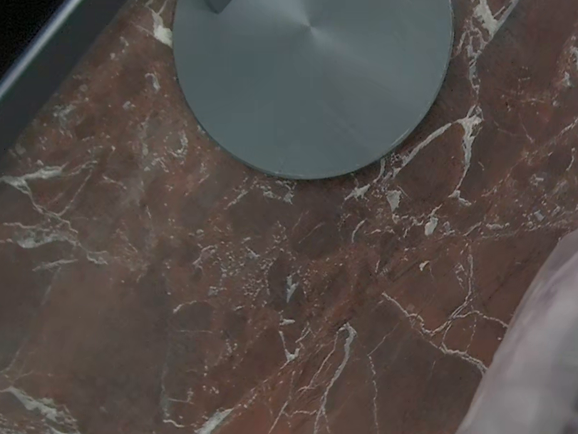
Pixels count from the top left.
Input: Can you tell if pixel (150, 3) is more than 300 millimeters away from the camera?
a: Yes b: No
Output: a
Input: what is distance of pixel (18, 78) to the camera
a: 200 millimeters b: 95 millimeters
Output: a
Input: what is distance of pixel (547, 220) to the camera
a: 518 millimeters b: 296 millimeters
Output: b
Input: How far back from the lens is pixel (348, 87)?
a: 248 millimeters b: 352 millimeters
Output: b
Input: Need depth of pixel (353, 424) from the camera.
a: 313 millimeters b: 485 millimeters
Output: a
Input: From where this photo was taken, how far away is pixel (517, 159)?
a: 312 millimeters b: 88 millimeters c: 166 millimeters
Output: a
